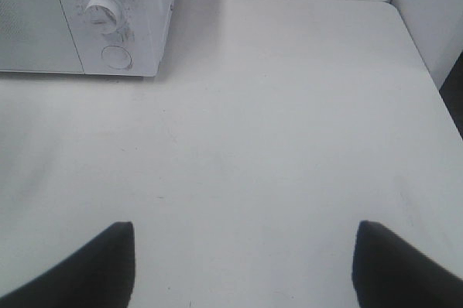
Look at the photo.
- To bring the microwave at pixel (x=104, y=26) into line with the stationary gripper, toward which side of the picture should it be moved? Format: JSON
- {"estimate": "right"}
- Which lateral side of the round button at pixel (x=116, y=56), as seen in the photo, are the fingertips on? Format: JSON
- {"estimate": "right"}
